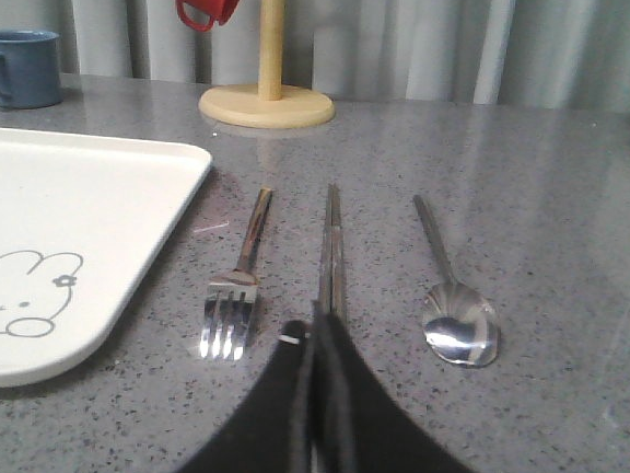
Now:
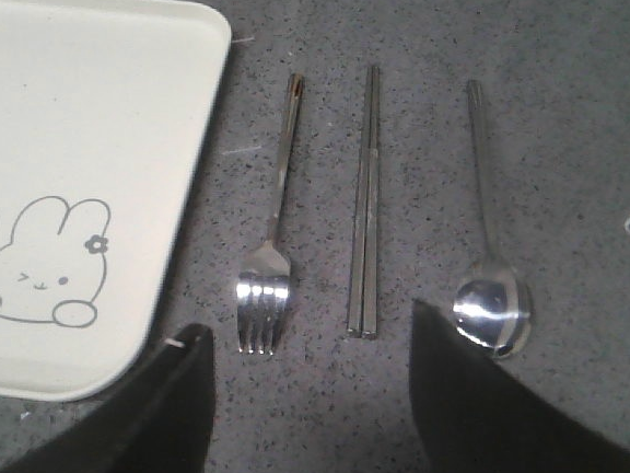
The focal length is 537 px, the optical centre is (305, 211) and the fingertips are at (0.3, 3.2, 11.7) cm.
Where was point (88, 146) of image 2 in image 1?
[70, 221]
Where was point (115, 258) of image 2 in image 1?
[81, 290]
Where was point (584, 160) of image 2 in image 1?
[524, 240]
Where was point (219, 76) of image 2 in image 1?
[198, 183]
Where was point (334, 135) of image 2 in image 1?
[299, 222]
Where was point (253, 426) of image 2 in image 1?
[212, 418]
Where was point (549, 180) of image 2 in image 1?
[496, 251]
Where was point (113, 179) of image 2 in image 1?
[90, 241]
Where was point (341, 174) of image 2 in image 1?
[307, 244]
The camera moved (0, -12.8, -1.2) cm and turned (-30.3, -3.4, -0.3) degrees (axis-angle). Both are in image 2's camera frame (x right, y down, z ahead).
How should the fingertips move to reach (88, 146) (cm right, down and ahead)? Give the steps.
Match in image 1: (70, 221)
Lens distortion: small
Corrected for the turn = (70, 221) rotated by (30.3, 3.4, 0.3) degrees = (78, -87)
Parallax in y = -87 - 146 = -233 px
Pixels from centre = -87 - 211 = -298 px
Depth = (focal length * move down - pixels from centre * move ahead) / parallax = (537 * (-12.8) - (-298) * (-1.2)) / (-233) = (-6873.6 - 357.6) / (-233) = -7231.2 / (-233) = 31.0 cm
Right of the camera = (x - centre x) * depth / focal length = (88 - 305) * 31.0 / 537 = -12.5 cm
Down from the camera = (y - centre y) * depth / focal length = (146 - 211) * 31.0 / 537 = -3.8 cm
From the fingertips = (right, down, depth) - fingertips = (-12.5, -3.8, 31.0) - (0.3, 3.2, 11.7) = (-12.8, -7.0, 19.3) cm
If I closed now, would that point be between the fingertips? no
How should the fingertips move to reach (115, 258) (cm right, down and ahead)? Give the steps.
Match in image 1: (81, 290)
Lens distortion: small
Corrected for the turn = (81, 290) rotated by (30.3, 3.4, 0.3) degrees = (105, -5)
Parallax in y = -5 - 258 = -263 px
Pixels from centre = -5 - 211 = -216 px
Depth = (focal length * move down - pixels from centre * move ahead) / parallax = (537 * (-12.8) - (-216) * (-1.2)) / (-263) = (-6873.6 - 259.2) / (-263) = -7132.8 / (-263) = 27.1 cm
Right of the camera = (x - centre x) * depth / focal length = (115 - 305) * 27.1 / 537 = -9.6 cm
Down from the camera = (y - centre y) * depth / focal length = (258 - 211) * 27.1 / 537 = 2.4 cm
From the fingertips = (right, down, depth) - fingertips = (-9.6, 2.4, 27.1) - (0.3, 3.2, 11.7) = (-9.9, -0.8, 15.4) cm
If I closed now, would that point be between the fingertips? no
